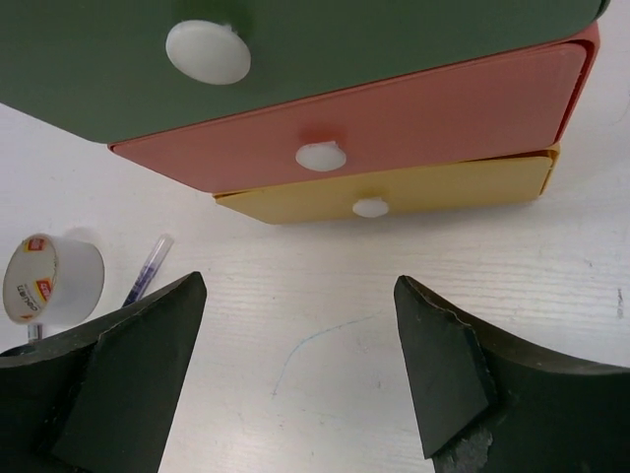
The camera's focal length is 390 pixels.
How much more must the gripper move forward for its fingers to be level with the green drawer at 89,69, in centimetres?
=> Something like 3.2 cm.
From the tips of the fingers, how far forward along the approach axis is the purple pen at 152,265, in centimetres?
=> That'd be 11.8 cm.
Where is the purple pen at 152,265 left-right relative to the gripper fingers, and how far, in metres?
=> It's 0.140 m left.
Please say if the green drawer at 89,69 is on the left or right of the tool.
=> Left.
